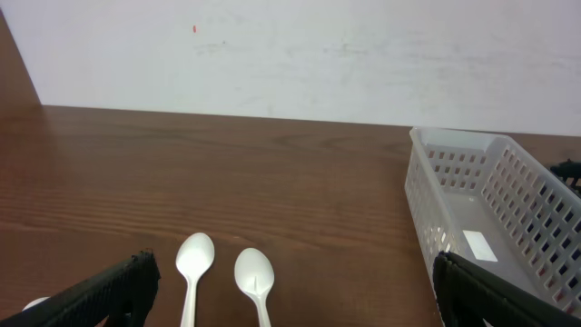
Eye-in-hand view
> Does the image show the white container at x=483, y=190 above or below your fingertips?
Above.
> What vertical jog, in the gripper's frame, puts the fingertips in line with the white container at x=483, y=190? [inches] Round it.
5 inches down.
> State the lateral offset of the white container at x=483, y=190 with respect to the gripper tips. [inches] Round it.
10 inches right.
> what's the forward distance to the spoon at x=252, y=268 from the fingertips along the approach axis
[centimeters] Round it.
About 14 centimeters.
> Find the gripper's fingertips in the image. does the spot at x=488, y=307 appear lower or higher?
Lower.
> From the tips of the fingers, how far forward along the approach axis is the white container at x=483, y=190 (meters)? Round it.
About 0.25 meters.
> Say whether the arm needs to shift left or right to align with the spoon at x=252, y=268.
Left.
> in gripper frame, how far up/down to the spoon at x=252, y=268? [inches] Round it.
6 inches down.
